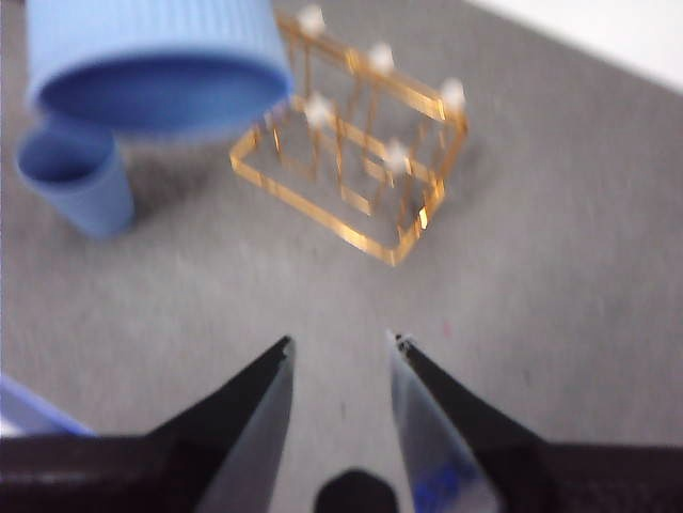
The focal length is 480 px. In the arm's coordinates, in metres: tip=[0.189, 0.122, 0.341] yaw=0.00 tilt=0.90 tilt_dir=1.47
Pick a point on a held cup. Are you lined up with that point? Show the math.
Held cup: pixel (161, 64)
Going straight down, the gripper lands at: (298, 472)
Error right in the picture: about -0.093 m
Error up in the picture: about 0.170 m
Picture right, in the arm's axes = (cos(yaw), sin(yaw)) = (cos(0.00), sin(0.00)) = (1.000, 0.000)
Picture up, in the arm's axes = (-sin(yaw), cos(yaw)) = (0.000, 1.000)
Move = error right * picture right + error up * picture up = -0.093 * (1.000, 0.000) + 0.170 * (0.000, 1.000) = (-0.093, 0.170) m
Target = tip + move = (0.189, 0.122) + (-0.093, 0.170) = (0.096, 0.292) m
Length of the move = sqrt((-0.093)^2 + 0.170^2) = 0.194 m
Lined up (within 0.02 m)? 0.194 >= 0.02, so no
